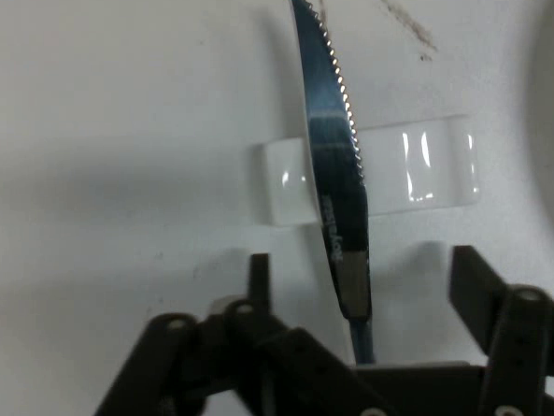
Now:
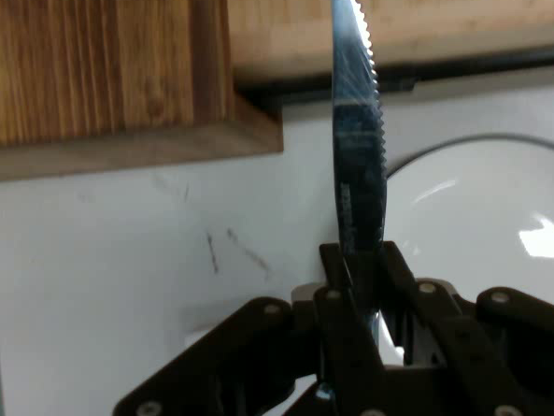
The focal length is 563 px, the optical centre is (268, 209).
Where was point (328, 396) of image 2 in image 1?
on the gripper
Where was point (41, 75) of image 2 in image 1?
out of view
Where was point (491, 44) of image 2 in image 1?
out of view
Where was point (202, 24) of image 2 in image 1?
out of view
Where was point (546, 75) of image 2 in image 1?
out of view
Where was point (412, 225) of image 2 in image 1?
out of view
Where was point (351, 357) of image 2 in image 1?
on the gripper
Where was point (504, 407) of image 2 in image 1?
on the gripper
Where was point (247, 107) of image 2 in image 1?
out of view
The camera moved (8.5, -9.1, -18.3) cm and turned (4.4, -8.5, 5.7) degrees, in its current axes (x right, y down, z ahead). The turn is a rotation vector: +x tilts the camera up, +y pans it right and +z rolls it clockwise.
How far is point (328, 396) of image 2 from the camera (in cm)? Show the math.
In image 1: it moves with the camera, so can't triangulate
Depth ≈ 10.9 cm
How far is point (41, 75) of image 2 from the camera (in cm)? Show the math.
In image 1: out of view, so can't triangulate
Depth ≈ 26.8 cm
